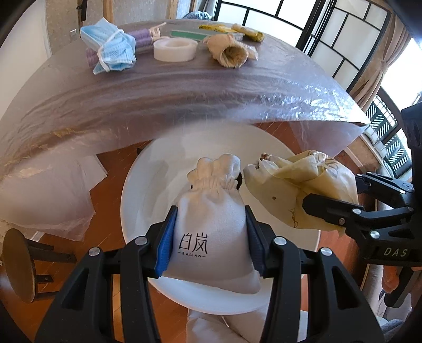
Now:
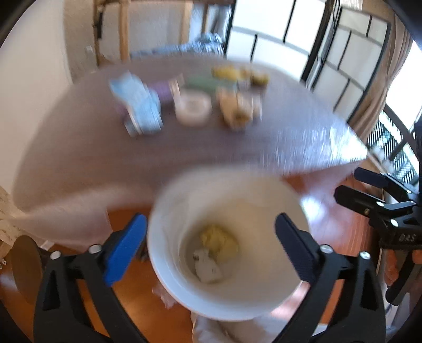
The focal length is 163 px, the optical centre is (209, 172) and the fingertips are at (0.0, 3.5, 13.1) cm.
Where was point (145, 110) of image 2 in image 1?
[115, 45]
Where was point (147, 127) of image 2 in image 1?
[116, 61]
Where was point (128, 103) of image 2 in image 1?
[97, 42]
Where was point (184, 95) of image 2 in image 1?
[165, 38]
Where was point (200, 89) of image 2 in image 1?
[186, 37]
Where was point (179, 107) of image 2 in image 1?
[158, 46]
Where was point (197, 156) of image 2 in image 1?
[177, 87]
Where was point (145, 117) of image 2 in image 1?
[114, 51]
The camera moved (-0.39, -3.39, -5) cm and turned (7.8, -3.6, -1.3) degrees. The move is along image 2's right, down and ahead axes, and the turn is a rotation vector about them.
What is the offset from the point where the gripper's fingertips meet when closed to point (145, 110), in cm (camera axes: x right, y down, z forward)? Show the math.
Match in image 1: (115, 45)
Lens distortion: too large to triangulate
Estimated depth ≈ 16.5 cm
Right of the camera ≈ -7.3 cm
Down from the camera ≈ -7.0 cm
Offset = (right, down, depth) − fingertips = (-7.3, -7.0, 16.5) − (0.0, 3.5, 13.1) = (-7.3, -10.5, 3.4) cm
Between the fingers? no
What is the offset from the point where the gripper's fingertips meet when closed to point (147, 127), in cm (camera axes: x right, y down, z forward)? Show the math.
Match in image 1: (116, 61)
Lens distortion: too large to triangulate
Estimated depth ≈ 17.2 cm
Right of the camera ≈ -7.1 cm
Down from the camera ≈ -5.2 cm
Offset = (right, down, depth) − fingertips = (-7.1, -5.2, 17.2) − (0.0, 3.5, 13.1) = (-7.1, -8.7, 4.1) cm
Between the fingers? no
